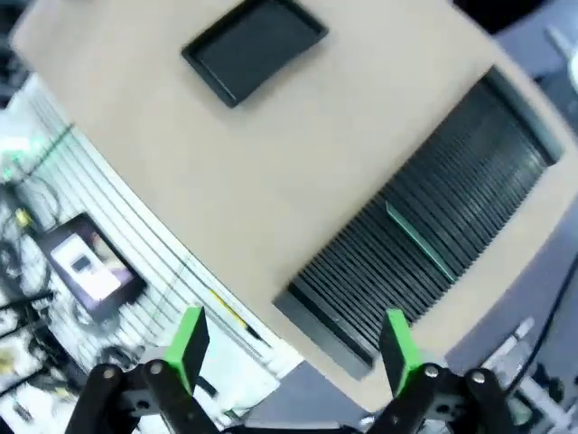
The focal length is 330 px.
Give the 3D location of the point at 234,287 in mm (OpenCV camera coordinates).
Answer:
(-83, 95, 483)

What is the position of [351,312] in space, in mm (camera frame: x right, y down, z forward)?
(90, 124, 445)

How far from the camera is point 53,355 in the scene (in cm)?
68.8

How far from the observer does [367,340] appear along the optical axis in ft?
1.459

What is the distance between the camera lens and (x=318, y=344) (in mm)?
430

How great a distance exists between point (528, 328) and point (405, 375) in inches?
69.03

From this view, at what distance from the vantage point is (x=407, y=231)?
430mm

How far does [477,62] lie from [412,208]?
27.5 centimetres

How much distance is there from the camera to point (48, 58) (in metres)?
0.492

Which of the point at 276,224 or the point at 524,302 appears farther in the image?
the point at 524,302

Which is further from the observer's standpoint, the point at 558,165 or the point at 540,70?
the point at 540,70

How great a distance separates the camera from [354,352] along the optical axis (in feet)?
1.403

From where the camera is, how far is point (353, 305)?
44.4 cm

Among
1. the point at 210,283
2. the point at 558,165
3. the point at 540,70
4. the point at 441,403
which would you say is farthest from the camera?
the point at 540,70

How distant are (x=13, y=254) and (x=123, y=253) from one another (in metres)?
0.439

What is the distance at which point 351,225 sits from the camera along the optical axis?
0.438 meters

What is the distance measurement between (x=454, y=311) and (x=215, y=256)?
383mm
